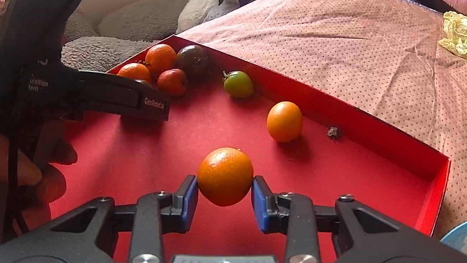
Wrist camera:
### the pink bedspread located at (368, 48) or the smooth orange fruit located at (226, 172) nearer to camera
the smooth orange fruit

### Any idea how wide the smooth orange fruit located at (226, 172) is? [cm]
2.9 cm

### Could you work out the distance between the smooth orange fruit located at (226, 172) and the red tray located at (127, 157)? [cm]
13.4 cm

